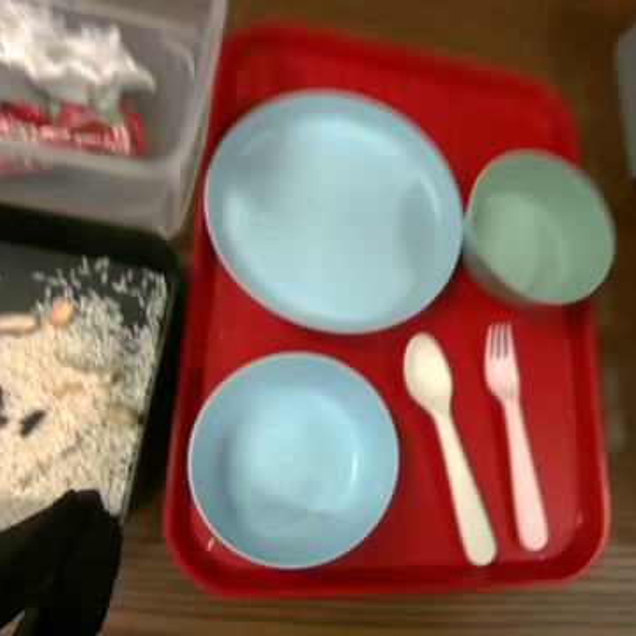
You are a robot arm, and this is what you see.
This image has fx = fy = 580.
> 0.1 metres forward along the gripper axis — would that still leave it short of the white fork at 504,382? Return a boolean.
true
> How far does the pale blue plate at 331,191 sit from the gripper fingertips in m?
0.357 metres
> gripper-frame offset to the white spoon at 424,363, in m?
right: 0.022 metres / down: 0.130 metres / forward: 0.275 metres
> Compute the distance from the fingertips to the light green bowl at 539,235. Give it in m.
0.402 metres
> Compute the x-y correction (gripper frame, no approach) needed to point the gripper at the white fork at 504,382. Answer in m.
right: 0.081 metres / down: 0.151 metres
